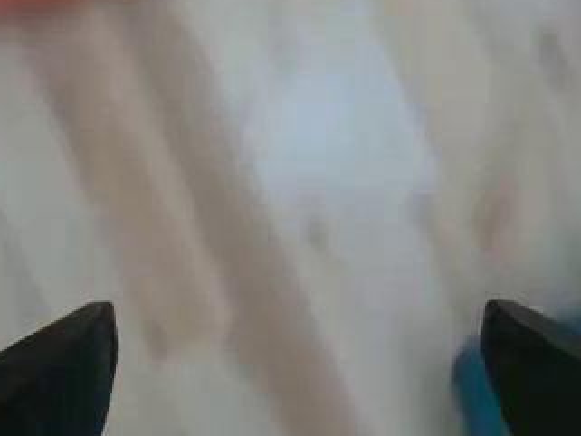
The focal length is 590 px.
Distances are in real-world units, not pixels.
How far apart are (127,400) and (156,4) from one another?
20.4cm

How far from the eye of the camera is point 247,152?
302 millimetres

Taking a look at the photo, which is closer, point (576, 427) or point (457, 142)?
point (576, 427)

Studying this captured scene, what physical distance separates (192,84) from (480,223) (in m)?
0.167

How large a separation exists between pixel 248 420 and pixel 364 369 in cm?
6.6

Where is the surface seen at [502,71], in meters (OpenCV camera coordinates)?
(0.110, -0.077, 0.318)

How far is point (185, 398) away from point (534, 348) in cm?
23.9

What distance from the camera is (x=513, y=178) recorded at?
320mm

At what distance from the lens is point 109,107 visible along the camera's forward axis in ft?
0.962

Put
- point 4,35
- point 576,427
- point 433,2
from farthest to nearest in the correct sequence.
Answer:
point 433,2
point 4,35
point 576,427

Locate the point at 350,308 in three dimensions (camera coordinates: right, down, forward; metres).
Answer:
(0.031, 0.048, 0.310)

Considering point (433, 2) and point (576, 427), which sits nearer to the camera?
point (576, 427)

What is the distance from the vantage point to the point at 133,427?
0.296 metres

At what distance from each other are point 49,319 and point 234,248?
0.101m

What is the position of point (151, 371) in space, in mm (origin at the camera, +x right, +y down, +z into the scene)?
(-72, 80, 297)

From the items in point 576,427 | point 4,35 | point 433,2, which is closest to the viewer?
point 576,427

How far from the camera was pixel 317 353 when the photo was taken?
308 millimetres

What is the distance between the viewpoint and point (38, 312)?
0.290 metres

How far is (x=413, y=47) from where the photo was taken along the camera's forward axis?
31.2 centimetres

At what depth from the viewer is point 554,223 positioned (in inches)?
12.73

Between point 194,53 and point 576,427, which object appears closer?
point 576,427

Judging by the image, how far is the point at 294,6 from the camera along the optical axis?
30.4cm

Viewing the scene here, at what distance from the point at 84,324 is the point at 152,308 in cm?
21.2
